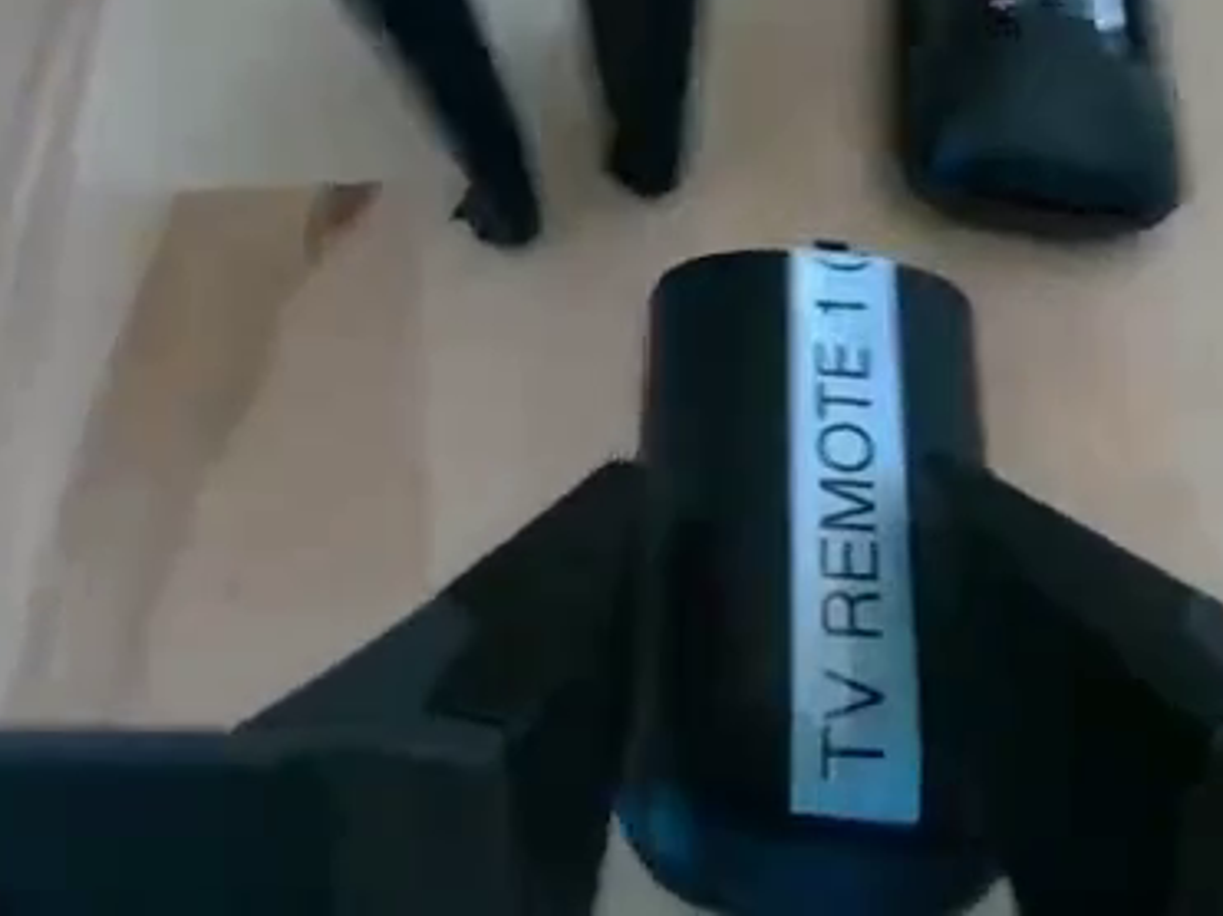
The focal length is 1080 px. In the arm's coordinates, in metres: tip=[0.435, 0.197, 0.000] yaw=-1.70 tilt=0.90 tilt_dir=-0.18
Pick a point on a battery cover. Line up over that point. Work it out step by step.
Battery cover: pixel (822, 538)
Going straight down, the gripper lands at: (793, 506)
Error right in the image ~ 0.001 m
Error up in the image ~ -0.008 m
Image right, in the arm's axes = (cos(yaw), sin(yaw)) = (cos(-1.70), sin(-1.70)) = (-0.129, -0.992)
Image up, in the arm's axes = (-sin(yaw), cos(yaw)) = (0.992, -0.129)
Move = error right * image right + error up * image up = 0.001 * (-0.129, -0.992) + (-0.008) * (0.992, -0.129) = (-0.008, 0.000) m
Goal = tip + move = (0.435, 0.197) + (-0.008, 0.000) = (0.427, 0.197) m
Distance to move = sqrt((-0.008)**2 + 0.000**2) = 0.008 m
Lined up before the move (within 0.02 m)? 0.008 < 0.02, so yes
